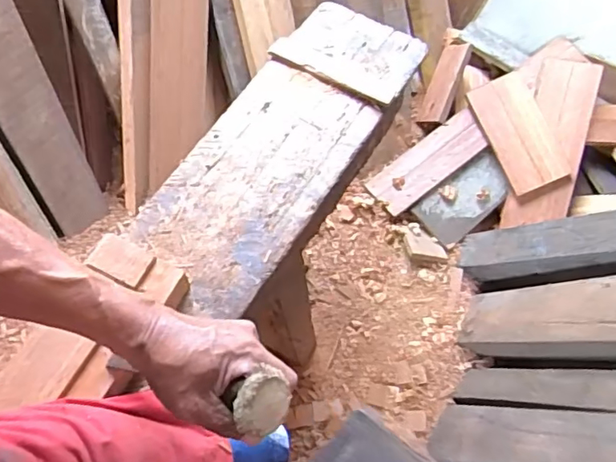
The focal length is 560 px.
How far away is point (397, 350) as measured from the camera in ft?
3.970

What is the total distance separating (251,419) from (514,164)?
105.1 cm

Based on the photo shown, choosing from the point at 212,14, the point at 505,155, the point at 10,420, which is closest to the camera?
the point at 10,420

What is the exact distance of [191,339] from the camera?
1.406 ft

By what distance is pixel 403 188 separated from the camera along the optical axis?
129.9 centimetres

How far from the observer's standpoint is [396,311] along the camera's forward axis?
1234 millimetres

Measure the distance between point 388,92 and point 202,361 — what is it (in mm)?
503

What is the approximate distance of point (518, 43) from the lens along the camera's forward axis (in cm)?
142.1

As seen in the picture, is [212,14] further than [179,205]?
Yes

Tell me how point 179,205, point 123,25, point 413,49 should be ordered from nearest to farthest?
1. point 179,205
2. point 413,49
3. point 123,25

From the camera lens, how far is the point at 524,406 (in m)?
0.949

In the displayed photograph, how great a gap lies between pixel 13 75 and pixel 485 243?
0.942 m

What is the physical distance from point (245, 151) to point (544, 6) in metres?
0.992

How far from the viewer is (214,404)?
1.399 feet

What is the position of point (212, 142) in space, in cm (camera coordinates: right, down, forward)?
(-12.9, -11.9, 75.8)

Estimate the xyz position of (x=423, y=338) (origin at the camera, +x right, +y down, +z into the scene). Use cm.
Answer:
(25.1, 23.2, 121.9)

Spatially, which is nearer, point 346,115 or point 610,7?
point 346,115

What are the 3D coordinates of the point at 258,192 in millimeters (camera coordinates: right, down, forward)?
(-63, -50, 724)

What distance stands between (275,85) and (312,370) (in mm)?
637

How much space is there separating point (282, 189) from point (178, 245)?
14.9cm

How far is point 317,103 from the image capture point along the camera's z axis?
78.9 cm

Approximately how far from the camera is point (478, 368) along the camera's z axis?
45.91 inches

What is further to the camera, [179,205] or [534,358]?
[534,358]
